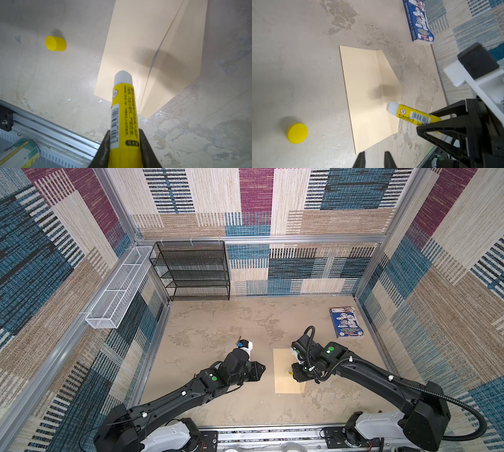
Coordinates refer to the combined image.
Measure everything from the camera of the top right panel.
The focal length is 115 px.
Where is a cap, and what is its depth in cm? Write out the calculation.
Position in the image: (297, 133)
Edges: (291, 124), (303, 141)
Apparent size = sqrt((303 - 291)^2 + (141 - 124)^2) = 21 px
Actual size: about 2.8 cm
Depth = focal length * actual size / apparent size = 115 * 2.8 / 21 = 15.3 cm
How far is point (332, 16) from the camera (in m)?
0.268
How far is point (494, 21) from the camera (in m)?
0.465
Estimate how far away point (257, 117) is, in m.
0.157
